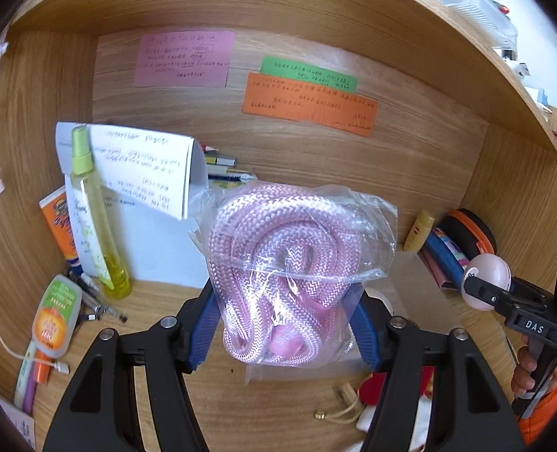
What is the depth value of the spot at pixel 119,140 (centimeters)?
15.0 centimeters
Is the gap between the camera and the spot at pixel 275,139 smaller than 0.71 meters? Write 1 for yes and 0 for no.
1
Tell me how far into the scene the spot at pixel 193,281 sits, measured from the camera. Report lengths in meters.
0.286 meters
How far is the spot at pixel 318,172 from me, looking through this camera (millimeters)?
361 millimeters
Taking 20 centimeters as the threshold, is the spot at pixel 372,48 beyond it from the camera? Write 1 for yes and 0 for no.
1
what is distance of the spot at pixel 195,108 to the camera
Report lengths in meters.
0.280 meters
